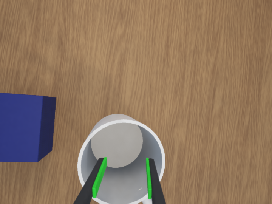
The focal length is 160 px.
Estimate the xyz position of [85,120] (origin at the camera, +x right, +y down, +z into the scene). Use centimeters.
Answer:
(-7.6, 2.8, 24.4)

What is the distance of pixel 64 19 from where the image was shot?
0.790ft

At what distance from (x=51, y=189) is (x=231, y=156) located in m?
0.299

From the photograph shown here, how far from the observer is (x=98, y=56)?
0.815ft

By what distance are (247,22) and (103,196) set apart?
1.186 feet

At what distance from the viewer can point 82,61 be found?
24.4cm

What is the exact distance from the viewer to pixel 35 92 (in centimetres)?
23.3

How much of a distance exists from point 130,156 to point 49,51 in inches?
7.76

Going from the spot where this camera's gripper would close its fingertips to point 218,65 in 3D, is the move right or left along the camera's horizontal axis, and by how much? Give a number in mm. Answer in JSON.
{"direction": "right", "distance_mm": 154}

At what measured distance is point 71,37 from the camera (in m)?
0.242

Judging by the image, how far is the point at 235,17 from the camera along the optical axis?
29.1cm

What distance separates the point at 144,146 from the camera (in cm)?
24.2

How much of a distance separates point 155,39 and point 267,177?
0.322 meters

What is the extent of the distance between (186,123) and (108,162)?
0.463ft

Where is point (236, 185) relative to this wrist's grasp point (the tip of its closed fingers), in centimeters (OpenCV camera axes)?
(18.6, 9.8, 15.2)

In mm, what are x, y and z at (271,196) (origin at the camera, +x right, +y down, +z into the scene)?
(250, 173, 298)

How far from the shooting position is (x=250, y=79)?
29.5 centimetres

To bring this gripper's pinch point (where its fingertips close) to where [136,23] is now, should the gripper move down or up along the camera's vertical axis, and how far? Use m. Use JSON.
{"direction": "up", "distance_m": 0.175}

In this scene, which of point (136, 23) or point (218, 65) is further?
point (218, 65)

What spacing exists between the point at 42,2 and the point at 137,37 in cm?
14.7

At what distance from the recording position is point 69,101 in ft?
0.788

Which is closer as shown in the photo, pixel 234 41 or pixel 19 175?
pixel 19 175

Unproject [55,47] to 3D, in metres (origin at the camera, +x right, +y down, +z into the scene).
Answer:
(-0.118, -0.080, 0.238)

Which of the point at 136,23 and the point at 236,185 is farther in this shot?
the point at 236,185

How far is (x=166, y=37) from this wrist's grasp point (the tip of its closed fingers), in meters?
0.214
